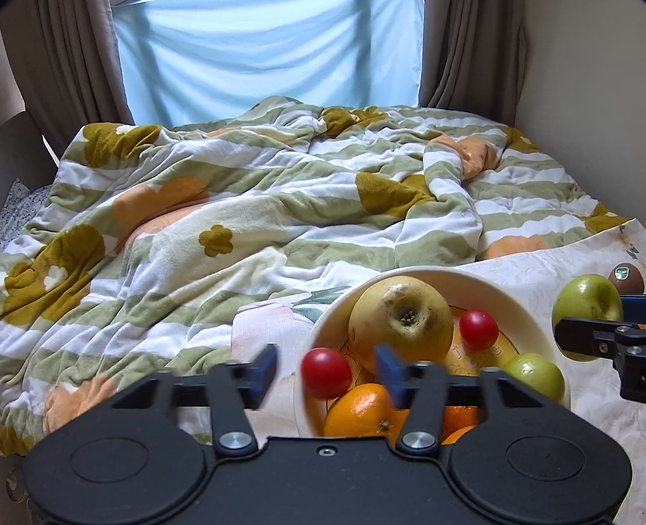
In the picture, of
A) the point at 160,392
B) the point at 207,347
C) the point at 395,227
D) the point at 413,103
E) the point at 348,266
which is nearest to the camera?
the point at 160,392

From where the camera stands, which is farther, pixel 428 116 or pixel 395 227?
pixel 428 116

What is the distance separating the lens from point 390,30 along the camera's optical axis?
1.057 m

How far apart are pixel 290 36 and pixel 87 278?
45.19 inches

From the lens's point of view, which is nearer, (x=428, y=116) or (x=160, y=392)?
(x=160, y=392)

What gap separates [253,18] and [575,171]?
4.532 ft

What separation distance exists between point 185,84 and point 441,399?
56.33 inches

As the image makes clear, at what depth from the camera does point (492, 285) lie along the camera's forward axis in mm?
224

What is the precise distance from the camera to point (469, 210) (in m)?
0.530

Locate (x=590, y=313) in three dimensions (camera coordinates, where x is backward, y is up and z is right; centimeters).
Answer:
(-11.8, -2.5, 14.3)

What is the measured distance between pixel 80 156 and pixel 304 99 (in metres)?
0.942

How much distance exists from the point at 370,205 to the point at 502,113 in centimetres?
105.9

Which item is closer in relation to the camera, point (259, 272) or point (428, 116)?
point (259, 272)

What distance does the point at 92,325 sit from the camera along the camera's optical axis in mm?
470

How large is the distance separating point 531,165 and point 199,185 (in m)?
0.945

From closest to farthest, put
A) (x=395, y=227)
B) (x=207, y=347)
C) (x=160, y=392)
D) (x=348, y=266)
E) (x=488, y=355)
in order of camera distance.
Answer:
(x=160, y=392)
(x=488, y=355)
(x=207, y=347)
(x=348, y=266)
(x=395, y=227)

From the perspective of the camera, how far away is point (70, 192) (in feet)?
2.038

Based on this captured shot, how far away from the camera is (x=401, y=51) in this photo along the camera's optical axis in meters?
1.135

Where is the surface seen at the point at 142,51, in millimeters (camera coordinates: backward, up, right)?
(-908, 899, -755)

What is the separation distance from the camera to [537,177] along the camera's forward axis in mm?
729

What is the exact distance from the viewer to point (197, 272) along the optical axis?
1.737ft

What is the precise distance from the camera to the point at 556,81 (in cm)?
78.7

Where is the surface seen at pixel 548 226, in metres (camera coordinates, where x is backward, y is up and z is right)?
(-0.543, 0.087, 0.489)
